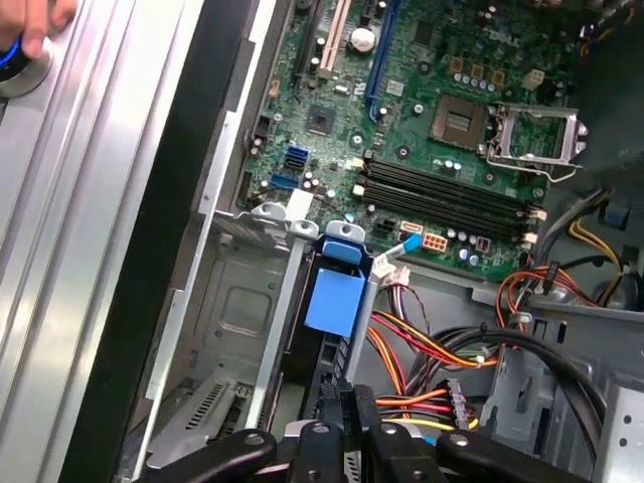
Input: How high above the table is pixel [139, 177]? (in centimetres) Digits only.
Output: 0.0
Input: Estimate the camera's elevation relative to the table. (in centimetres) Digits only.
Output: 32.8
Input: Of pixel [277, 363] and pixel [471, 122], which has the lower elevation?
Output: pixel [471, 122]
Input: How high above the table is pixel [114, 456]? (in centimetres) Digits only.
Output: 17.3
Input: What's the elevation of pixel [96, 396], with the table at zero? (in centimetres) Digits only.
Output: 17.3
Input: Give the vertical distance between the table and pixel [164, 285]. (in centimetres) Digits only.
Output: 17.2
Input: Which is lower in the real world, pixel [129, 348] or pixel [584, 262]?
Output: pixel [584, 262]
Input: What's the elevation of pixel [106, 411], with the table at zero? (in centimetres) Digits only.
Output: 17.3
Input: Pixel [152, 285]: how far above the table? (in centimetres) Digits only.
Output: 17.2
